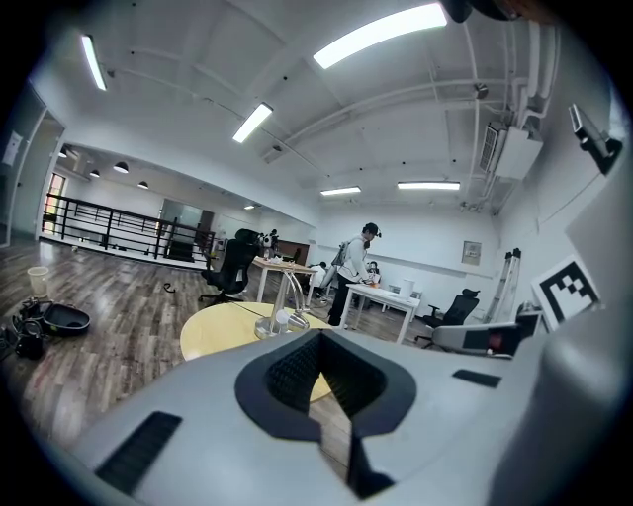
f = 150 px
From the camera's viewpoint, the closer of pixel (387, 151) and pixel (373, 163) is pixel (387, 151).
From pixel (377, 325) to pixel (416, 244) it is 236 cm.
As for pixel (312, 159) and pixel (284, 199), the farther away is pixel (284, 199).
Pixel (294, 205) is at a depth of 488 cm.
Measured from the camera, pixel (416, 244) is 351 cm away.
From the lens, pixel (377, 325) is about 259 cm away.
